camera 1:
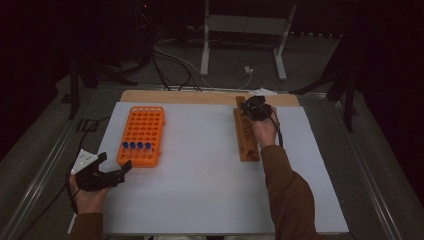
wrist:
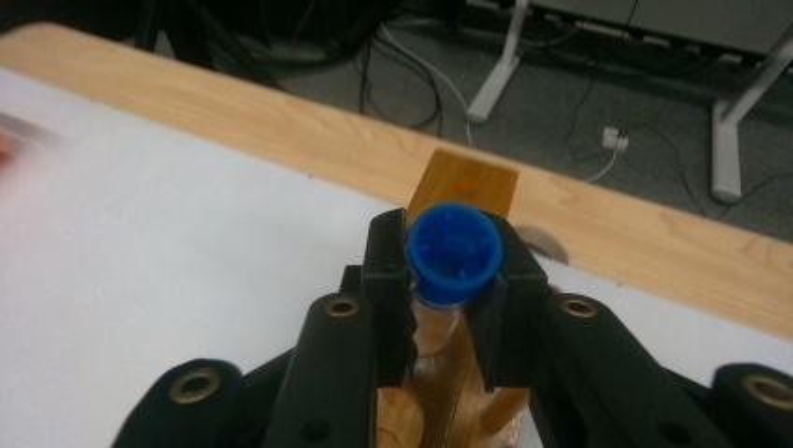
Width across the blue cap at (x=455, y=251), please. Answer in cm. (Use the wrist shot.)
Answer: 1.8cm
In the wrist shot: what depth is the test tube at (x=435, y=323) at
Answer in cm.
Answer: 8.5cm
